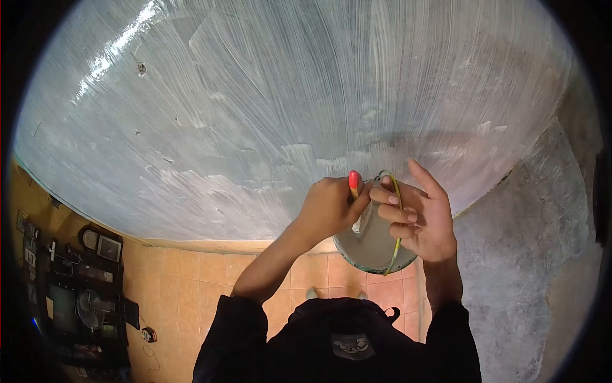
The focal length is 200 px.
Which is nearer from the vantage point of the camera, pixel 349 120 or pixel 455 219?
pixel 349 120

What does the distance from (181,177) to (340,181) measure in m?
0.491

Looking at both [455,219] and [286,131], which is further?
[455,219]

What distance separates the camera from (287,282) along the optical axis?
1454mm

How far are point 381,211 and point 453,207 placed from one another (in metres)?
0.803

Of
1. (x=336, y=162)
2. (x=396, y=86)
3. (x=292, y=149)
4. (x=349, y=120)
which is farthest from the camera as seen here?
(x=336, y=162)

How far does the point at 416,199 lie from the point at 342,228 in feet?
0.374

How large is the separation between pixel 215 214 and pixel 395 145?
28.16 inches

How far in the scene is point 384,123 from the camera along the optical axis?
0.348 meters

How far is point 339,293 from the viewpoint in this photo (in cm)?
137.0

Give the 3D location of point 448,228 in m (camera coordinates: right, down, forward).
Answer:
(0.174, 0.038, 0.200)

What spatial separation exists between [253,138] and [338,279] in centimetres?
133.1

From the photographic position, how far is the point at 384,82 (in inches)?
10.28

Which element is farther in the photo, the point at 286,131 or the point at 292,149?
the point at 292,149

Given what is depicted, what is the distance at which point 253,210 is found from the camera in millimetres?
733

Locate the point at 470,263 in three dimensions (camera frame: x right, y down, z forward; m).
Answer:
(0.822, 0.335, 0.710)

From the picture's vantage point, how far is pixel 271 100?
29.9cm

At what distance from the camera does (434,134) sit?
0.359 meters

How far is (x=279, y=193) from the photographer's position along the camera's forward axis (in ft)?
2.002

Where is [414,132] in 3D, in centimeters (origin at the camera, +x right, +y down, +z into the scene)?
(22.6, -14.0, 36.1)

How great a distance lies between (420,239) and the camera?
0.222 m

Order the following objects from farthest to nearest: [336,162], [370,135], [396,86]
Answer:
1. [336,162]
2. [370,135]
3. [396,86]

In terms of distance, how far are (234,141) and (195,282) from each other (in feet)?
5.486
